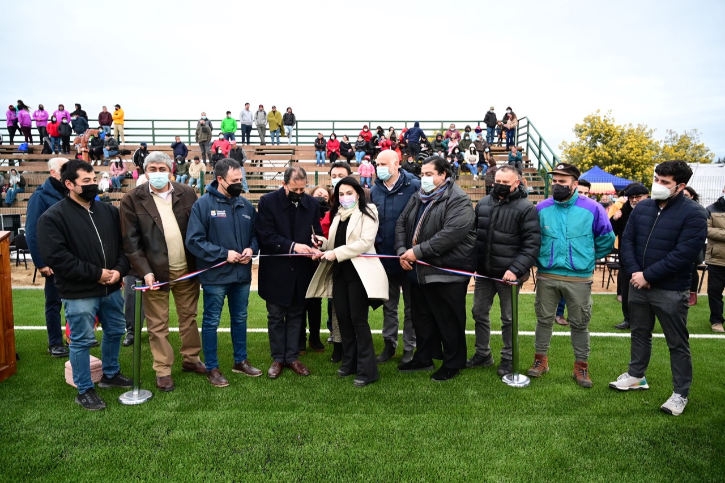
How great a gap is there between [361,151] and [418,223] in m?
15.1

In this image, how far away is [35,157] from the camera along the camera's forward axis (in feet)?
70.4

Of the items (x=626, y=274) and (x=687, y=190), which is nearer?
(x=626, y=274)

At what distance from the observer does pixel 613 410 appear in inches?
167

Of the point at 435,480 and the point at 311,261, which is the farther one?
the point at 311,261

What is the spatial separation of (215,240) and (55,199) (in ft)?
6.43

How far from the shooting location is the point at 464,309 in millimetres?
4910

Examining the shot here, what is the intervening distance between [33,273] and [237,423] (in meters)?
10.6

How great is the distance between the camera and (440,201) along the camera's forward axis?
489 centimetres

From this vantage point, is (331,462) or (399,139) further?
(399,139)

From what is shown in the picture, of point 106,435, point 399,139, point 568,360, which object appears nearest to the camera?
point 106,435

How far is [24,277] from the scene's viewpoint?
449 inches

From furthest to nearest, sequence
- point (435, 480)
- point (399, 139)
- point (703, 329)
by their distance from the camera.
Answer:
point (399, 139)
point (703, 329)
point (435, 480)

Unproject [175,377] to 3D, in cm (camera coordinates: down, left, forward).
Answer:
(138, 190, 504)

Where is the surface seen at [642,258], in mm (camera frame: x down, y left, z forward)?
(155, -2511, 4426)

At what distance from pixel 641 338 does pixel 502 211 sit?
173 centimetres

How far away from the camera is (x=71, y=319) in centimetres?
419

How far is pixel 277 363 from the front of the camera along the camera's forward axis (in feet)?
16.8

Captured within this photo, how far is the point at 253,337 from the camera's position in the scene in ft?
21.5

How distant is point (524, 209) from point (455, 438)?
7.35ft

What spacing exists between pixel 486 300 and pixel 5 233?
5055 mm

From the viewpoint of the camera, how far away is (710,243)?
273 inches

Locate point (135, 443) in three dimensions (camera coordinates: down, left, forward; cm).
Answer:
(149, 168, 365)
